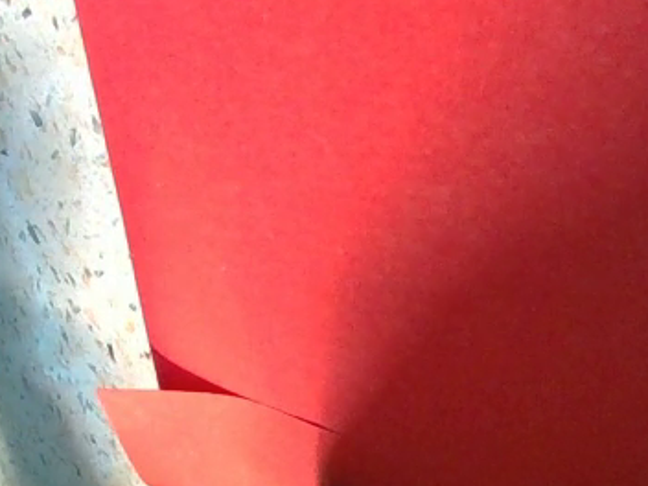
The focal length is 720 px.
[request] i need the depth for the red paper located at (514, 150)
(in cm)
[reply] 5.8
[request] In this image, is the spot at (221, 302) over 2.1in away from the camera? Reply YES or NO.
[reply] YES
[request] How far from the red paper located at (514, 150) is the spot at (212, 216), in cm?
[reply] 4.3
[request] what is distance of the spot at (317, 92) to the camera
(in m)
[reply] 0.071
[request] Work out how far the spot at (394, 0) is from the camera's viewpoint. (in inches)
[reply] 2.4
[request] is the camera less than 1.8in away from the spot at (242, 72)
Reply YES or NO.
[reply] NO
